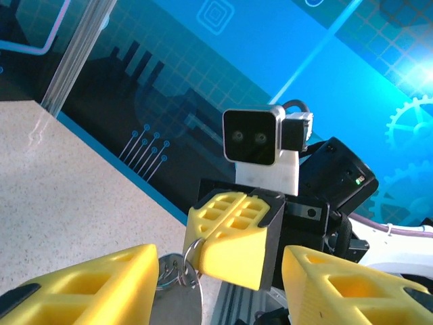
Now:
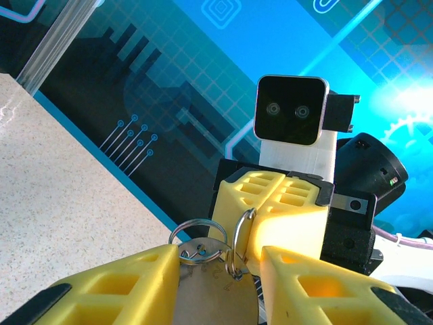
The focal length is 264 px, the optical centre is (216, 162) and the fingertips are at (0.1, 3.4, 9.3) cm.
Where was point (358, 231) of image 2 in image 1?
[313, 236]
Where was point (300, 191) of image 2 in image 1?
[251, 213]
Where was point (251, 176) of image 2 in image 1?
[216, 200]
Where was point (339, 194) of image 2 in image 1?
[298, 204]
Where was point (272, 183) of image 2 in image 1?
[231, 206]
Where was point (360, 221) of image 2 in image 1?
[315, 226]
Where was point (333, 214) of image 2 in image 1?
[294, 222]
